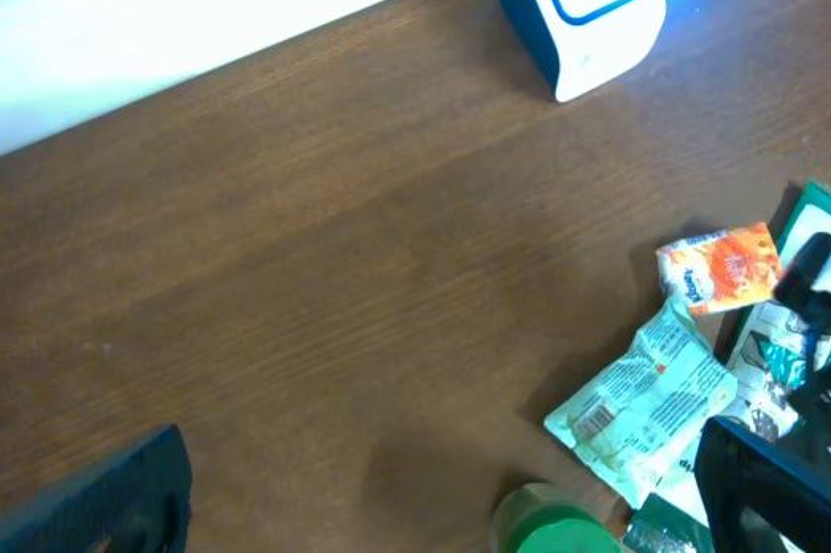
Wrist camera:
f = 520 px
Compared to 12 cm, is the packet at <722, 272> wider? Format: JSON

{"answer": false}

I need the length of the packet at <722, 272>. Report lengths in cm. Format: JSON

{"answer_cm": 7.8}

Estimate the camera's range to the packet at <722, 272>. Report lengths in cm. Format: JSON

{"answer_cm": 36.1}

